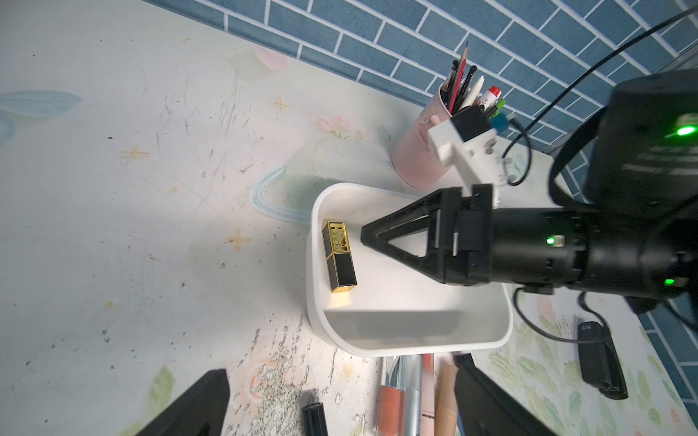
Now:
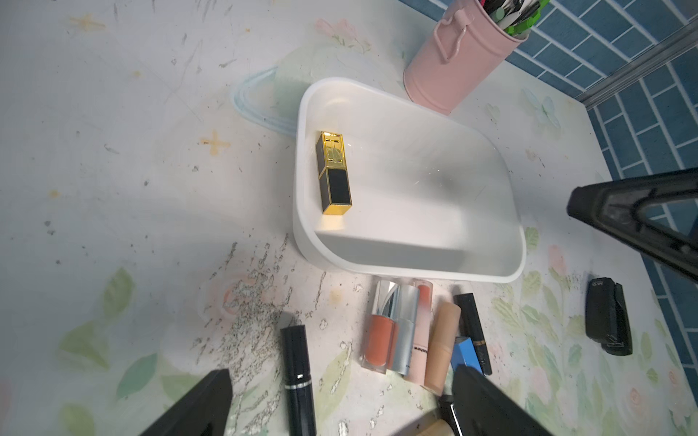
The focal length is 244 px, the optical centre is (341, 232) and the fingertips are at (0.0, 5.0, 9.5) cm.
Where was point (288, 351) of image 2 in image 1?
[310, 431]
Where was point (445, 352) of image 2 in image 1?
[451, 416]
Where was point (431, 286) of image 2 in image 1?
[432, 354]
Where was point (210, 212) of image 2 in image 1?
[236, 303]
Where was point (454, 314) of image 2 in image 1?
[455, 376]
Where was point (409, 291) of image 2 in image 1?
[413, 359]
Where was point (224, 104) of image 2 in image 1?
[244, 204]
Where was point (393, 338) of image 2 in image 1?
[402, 407]
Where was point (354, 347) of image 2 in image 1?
[367, 418]
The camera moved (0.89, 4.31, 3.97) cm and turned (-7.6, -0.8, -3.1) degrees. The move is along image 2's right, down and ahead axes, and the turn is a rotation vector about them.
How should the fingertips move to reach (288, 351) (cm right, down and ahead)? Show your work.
In image 1: (310, 431)
Lens distortion: small, but non-square pixels can throw off triangulation
Depth ≈ 18.6 cm
Right of the camera ≈ -4.0 cm
Down from the camera ≈ 8.4 cm
From the fingertips = (right, down, depth) - fingertips = (-4.0, 8.4, 18.6) - (0.0, 5.0, 9.5) = (-4.0, 3.4, 9.1) cm
Is that point where the fingertips would close? no
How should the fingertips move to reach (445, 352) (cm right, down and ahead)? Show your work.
In image 1: (451, 416)
Lens distortion: small, but non-square pixels can throw off triangulation
Depth ≈ 23.7 cm
Right of the camera ≈ 10.2 cm
Down from the camera ≈ 10.9 cm
From the fingertips = (right, down, depth) - fingertips = (10.2, 10.9, 23.7) - (0.0, 5.0, 9.5) = (10.2, 5.9, 14.2) cm
Is that point where the fingertips would close? no
